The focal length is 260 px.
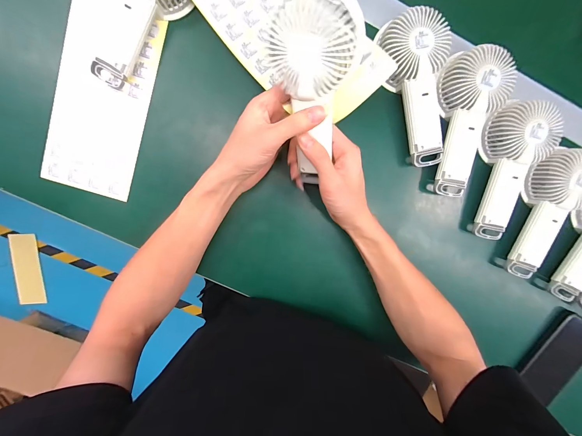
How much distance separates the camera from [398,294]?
0.327 m

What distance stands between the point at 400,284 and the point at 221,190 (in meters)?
0.240

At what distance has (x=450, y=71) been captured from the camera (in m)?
0.314

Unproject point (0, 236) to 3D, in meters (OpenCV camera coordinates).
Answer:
(-1.226, 0.076, 1.091)

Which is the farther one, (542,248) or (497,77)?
(542,248)

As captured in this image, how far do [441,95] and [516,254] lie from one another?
24.0cm

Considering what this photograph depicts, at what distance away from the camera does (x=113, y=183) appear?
34.0 cm

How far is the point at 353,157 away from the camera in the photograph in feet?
0.923

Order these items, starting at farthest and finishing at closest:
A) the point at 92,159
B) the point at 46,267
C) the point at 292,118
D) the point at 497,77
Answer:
the point at 46,267, the point at 92,159, the point at 497,77, the point at 292,118

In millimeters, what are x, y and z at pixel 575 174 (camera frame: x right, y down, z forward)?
(356, -54, 324)

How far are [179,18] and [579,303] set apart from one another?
68.4 centimetres

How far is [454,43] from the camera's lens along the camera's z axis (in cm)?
32.5

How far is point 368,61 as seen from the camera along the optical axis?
0.264m

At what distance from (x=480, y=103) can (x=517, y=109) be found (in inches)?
1.93

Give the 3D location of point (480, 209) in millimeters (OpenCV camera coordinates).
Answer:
(258, -12, 352)

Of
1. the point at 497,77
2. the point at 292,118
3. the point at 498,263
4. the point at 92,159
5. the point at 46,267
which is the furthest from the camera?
the point at 46,267

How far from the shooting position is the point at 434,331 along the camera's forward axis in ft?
1.039

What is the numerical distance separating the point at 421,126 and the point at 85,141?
1.401ft

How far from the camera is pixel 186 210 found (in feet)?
0.974

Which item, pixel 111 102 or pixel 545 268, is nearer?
pixel 111 102

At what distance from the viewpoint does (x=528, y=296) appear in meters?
0.383

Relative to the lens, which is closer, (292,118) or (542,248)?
(292,118)

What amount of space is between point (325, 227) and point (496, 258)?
261mm
